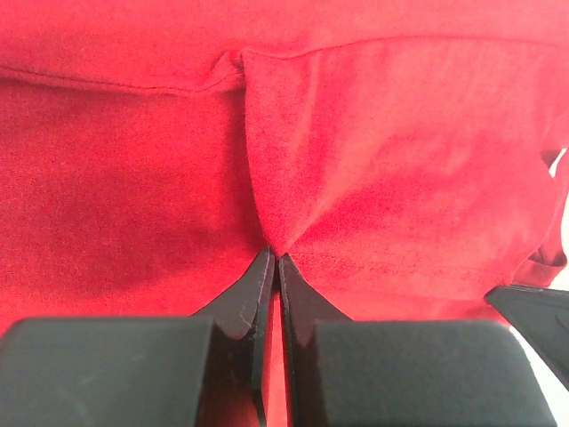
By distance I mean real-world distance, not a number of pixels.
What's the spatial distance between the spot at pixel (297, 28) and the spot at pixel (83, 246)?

12.7 cm

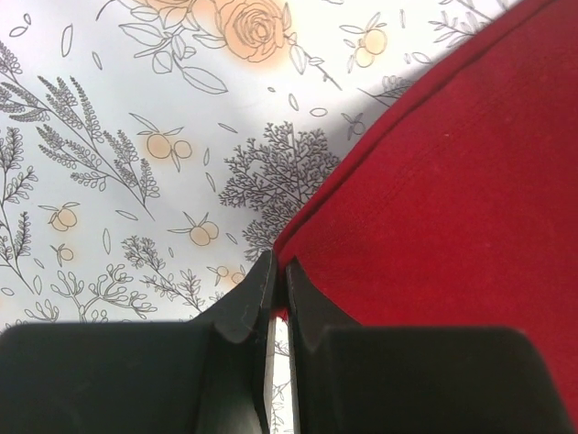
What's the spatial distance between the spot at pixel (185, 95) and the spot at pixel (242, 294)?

10.1 cm

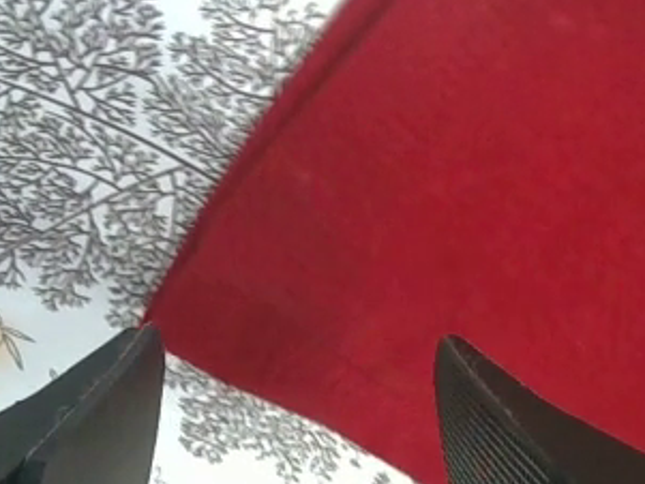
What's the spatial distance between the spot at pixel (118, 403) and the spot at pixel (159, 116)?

6.7 cm

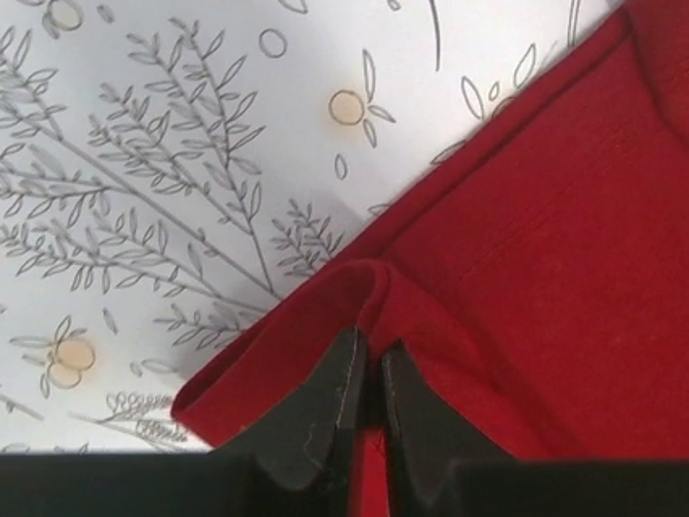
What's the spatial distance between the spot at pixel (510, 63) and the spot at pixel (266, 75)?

5.8 cm

